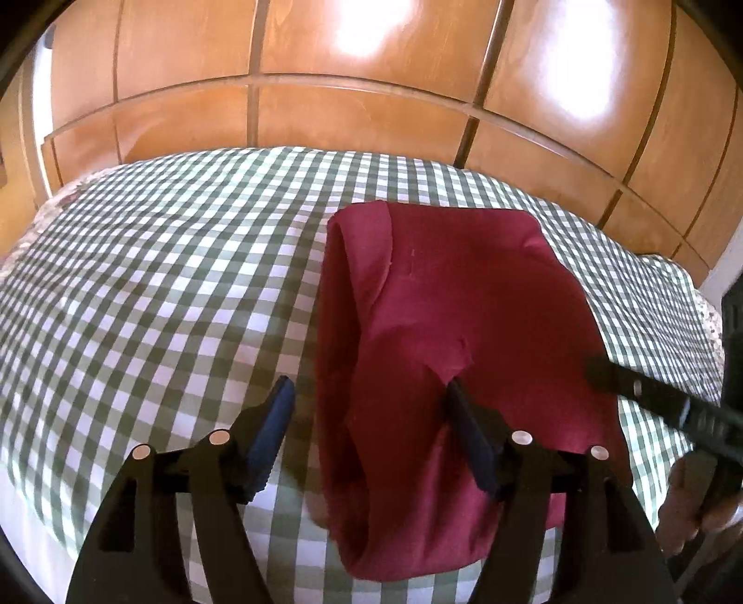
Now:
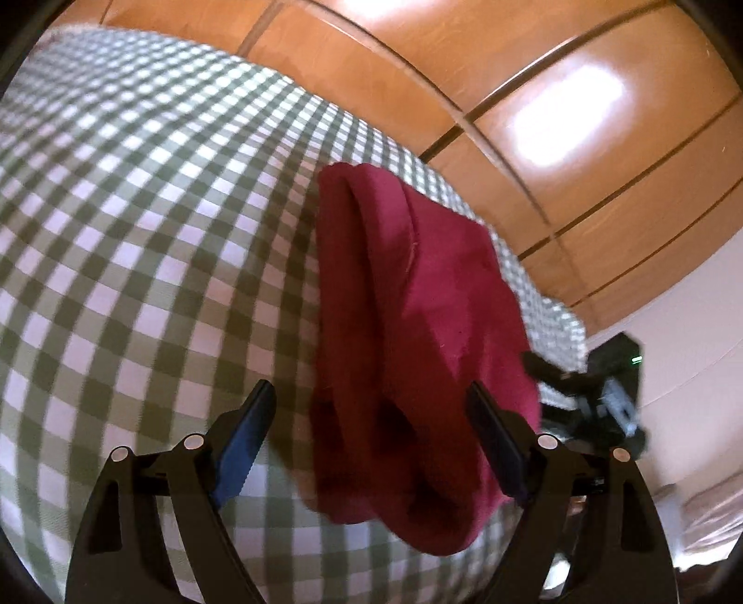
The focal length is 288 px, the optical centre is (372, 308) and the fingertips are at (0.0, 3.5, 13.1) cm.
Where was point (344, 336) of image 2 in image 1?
[330, 371]
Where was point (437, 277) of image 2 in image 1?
[425, 289]
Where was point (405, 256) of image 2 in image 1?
[379, 280]
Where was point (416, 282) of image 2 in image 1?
[388, 302]
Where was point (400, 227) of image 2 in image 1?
[379, 253]
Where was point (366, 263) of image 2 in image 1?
[354, 298]
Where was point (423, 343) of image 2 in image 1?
[393, 363]
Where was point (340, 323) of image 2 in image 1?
[328, 360]
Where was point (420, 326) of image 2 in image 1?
[391, 347]
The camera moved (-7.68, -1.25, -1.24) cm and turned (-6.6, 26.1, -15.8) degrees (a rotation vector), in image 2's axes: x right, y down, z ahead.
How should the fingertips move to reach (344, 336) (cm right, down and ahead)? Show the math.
Match in image 1: (330, 371)
Lens distortion: small
Without the rotation = (330, 371) rotated by (6.6, -26.1, 15.8) degrees = (163, 309)
Disparity in x = 163 - 344 = -181 px
Pixels from centre = 163 - 372 = -209 px
Depth = (focal length * move right - pixels from centre * move ahead) / disparity = (288 * (-7.68) - (-209) * (-1.24)) / (-181) = (-2211.84 - 259.16) / (-181) = -2471 / (-181) = 13.7 cm
Right of the camera = (x - centre x) * depth / focal length = (344 - 372) * 13.7 / 288 = -1.3 cm
Down from the camera = (y - centre y) * depth / focal length = (336 - 308) * 13.7 / 288 = 1.3 cm
From the fingertips = (right, down, depth) - fingertips = (-1.3, 1.3, 13.7) - (0.0, 3.5, 13.1) = (-1.3, -2.2, 0.6) cm
Between the fingers? no
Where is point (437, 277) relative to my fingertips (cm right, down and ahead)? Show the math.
Match in image 1: (425, 289)
Lens distortion: small
Without the rotation = (425, 289) rotated by (6.6, -26.1, 15.8) degrees = (301, 252)
Disparity in x = 301 - 437 = -136 px
Pixels from centre = 301 - 372 = -71 px
Depth = (focal length * move right - pixels from centre * move ahead) / disparity = (288 * (-7.68) - (-71) * (-1.24)) / (-136) = (-2211.84 - 88.04) / (-136) = -2299.88 / (-136) = 16.9 cm
Right of the camera = (x - centre x) * depth / focal length = (437 - 372) * 16.9 / 288 = 3.8 cm
Down from the camera = (y - centre y) * depth / focal length = (277 - 308) * 16.9 / 288 = -1.8 cm
From the fingertips = (right, down, depth) - fingertips = (3.8, -1.8, 16.9) - (0.0, 3.5, 13.1) = (3.8, -5.3, 3.8) cm
Between the fingers? no
